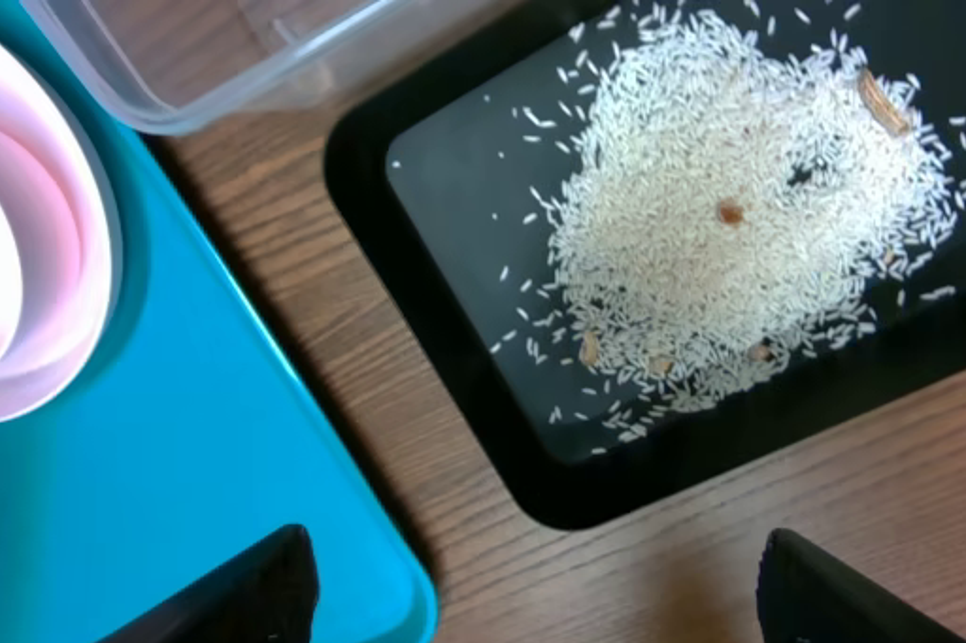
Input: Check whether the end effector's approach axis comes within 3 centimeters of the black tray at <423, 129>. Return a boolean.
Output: false
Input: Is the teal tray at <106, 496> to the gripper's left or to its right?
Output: left
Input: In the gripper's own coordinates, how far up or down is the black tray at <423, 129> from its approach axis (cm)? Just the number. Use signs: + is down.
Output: -4.5
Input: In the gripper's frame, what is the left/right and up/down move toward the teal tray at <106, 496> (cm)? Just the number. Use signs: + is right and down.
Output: -22.1, 13.3
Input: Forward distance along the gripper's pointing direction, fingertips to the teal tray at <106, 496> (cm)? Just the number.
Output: 17.6
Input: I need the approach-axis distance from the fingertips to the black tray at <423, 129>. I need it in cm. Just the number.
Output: 19.2
